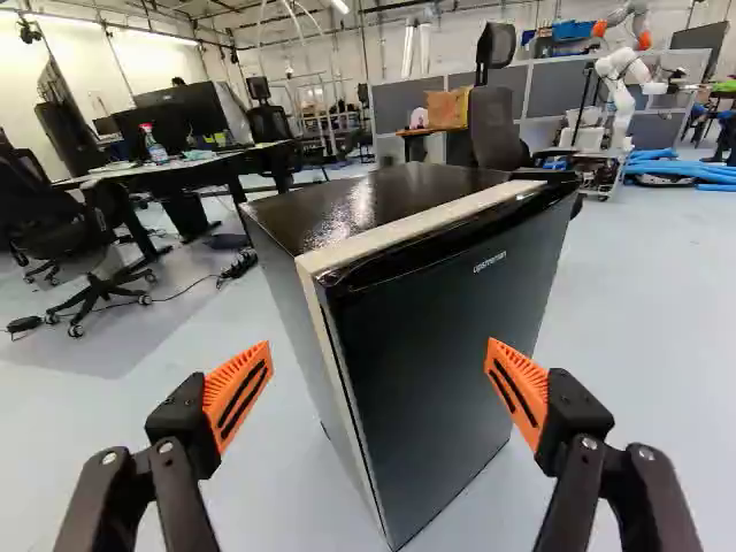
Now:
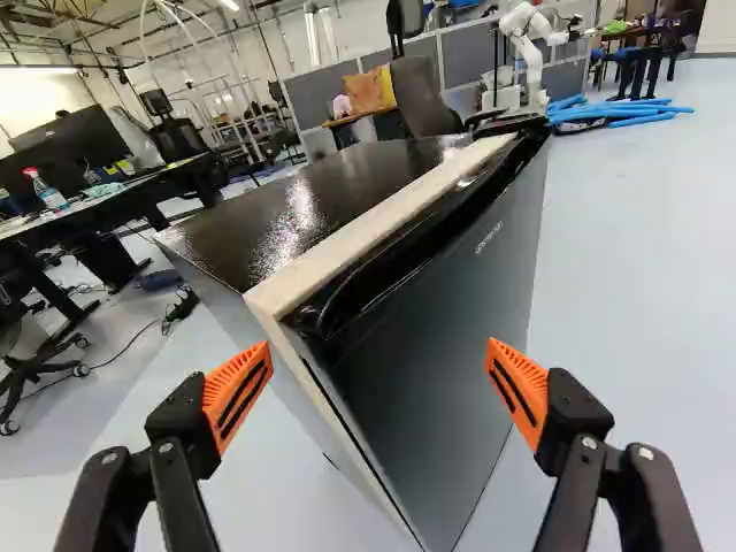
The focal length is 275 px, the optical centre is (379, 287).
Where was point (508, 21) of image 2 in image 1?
[605, 63]
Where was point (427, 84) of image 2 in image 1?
[503, 113]
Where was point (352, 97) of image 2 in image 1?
[431, 111]
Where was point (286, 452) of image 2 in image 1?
[291, 412]
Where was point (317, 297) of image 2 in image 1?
[342, 268]
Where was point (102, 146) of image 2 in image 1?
[207, 117]
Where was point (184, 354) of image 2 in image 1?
[227, 310]
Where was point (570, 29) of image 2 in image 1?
[671, 81]
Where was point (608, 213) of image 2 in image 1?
[666, 276]
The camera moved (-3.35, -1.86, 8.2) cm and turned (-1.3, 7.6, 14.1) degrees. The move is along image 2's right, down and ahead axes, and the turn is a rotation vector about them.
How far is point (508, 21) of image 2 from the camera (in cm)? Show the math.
In image 1: (605, 63)
Lens distortion: too large to triangulate
Depth by eye ≈ 222.2 cm
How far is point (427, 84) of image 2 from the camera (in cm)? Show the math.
In image 1: (503, 113)
Lens distortion: small
Without the rotation = (503, 113) rotated by (1.3, -7.6, -14.1) degrees = (418, 91)
Parallax in x = 418 - 427 = -9 px, too small to triangulate
Depth by eye ≈ 133.4 cm
